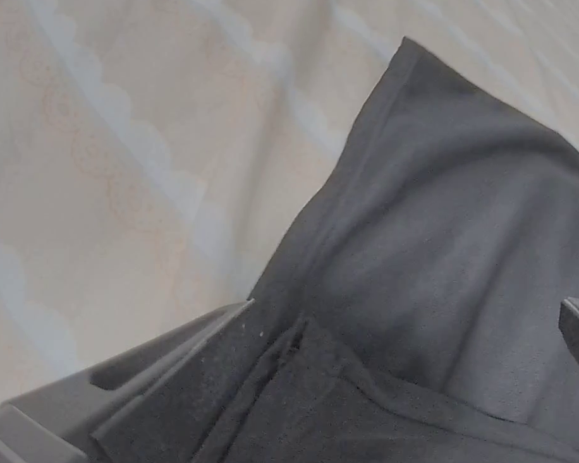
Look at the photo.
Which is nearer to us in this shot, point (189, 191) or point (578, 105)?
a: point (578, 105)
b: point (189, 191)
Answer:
b
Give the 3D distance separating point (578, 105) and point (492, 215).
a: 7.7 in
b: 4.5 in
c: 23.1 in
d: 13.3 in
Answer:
a
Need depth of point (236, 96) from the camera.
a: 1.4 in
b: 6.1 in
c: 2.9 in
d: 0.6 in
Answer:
b
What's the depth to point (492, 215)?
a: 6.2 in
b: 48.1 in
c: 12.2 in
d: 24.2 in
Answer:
a
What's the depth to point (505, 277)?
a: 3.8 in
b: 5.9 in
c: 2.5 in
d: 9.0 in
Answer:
b
